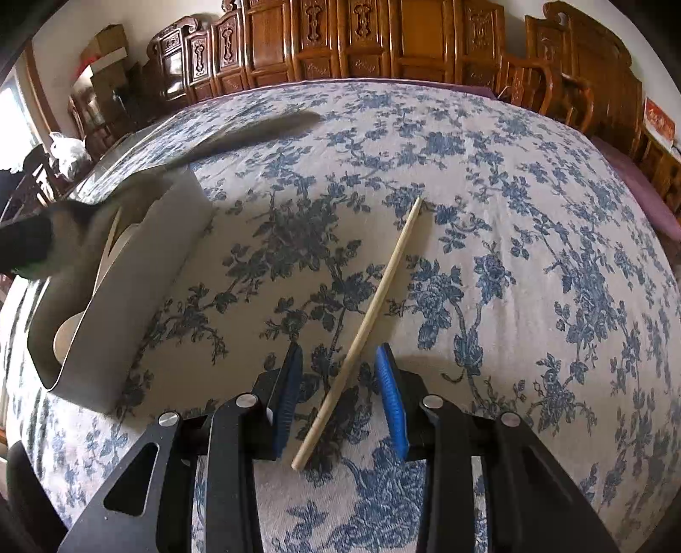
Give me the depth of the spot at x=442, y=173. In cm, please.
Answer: 21.4
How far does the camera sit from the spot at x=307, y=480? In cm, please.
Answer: 9.4
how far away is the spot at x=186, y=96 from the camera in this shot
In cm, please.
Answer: 111.1
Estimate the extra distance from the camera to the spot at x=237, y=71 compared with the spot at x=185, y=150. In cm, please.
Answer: 63.8
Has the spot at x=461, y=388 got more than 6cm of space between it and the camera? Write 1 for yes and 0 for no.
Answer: 1
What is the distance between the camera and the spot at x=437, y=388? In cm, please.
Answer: 11.4
